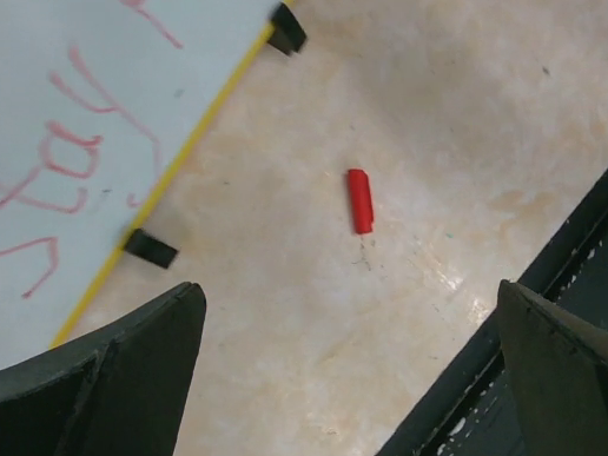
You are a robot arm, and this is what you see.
<question>Pixel (270, 428) — depth in m?</question>
<answer>0.314 m.</answer>
<question>Please tell me the depth of pixel (51, 409) as seen from the camera. (Unit: m)</question>
<answer>0.078 m.</answer>
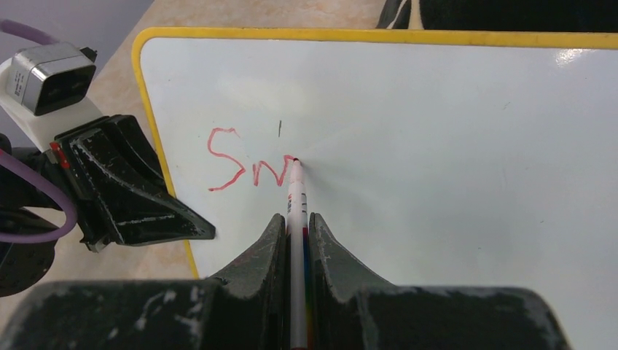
<question>Pixel (393, 146) — depth in m?</question>
<answer>0.176 m.</answer>
<question>Please tell me the depth of pixel (450, 18) as seen from the camera. (Unit: m)</question>
<answer>0.259 m.</answer>
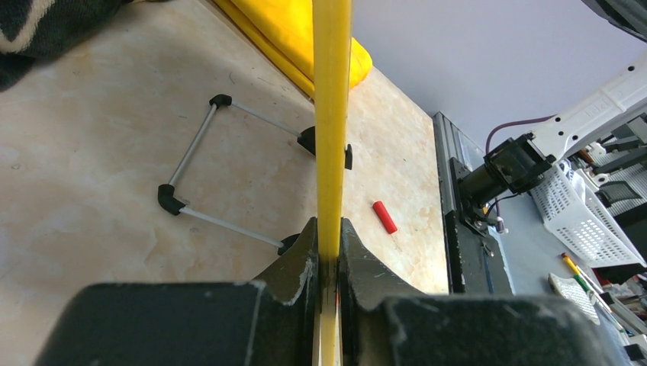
<question>Pixel (201, 126) — depth in m?</question>
<answer>0.304 m.</answer>
<question>Please tell me the depth of pixel (280, 105) as seen from the camera. (Unit: m)</question>
<answer>0.412 m.</answer>
